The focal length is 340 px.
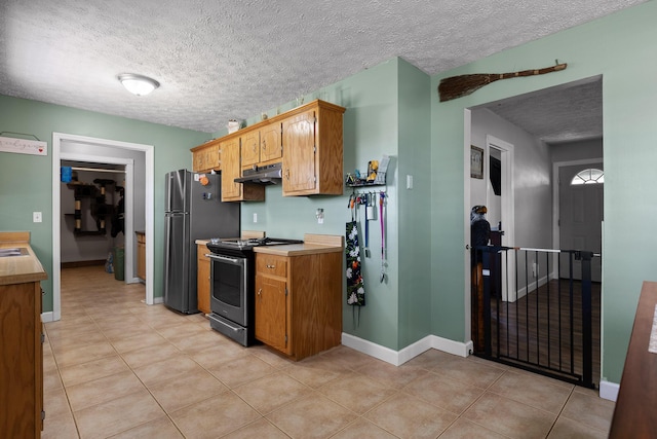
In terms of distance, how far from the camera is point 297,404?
212 cm

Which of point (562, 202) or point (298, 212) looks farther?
point (562, 202)

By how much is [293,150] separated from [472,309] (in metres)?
2.12

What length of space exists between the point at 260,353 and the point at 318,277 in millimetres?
835

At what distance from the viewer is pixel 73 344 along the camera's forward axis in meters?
3.11

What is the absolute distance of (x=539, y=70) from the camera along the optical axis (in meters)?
2.44

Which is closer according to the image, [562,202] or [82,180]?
[562,202]

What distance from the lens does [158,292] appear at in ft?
15.2

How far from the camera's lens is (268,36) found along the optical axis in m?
2.42

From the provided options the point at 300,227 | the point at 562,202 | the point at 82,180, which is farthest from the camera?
the point at 82,180

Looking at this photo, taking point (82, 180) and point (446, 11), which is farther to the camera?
point (82, 180)

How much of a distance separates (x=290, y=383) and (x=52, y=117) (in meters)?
3.89

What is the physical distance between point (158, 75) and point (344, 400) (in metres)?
3.06

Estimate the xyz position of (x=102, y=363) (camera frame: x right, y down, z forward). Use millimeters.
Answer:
(-1801, 1143, 2721)

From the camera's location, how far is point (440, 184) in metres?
3.01

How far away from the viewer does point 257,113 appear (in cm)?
423

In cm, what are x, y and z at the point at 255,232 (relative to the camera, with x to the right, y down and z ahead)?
(-92, 17, 427)

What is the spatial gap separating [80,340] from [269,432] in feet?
7.95

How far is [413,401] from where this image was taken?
2.16 meters

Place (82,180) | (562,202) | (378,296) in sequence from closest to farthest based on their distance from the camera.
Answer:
1. (378,296)
2. (562,202)
3. (82,180)

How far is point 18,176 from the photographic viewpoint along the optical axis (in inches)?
143

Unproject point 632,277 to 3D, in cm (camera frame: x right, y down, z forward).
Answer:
(188, 36, 212)

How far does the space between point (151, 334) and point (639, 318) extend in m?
3.68
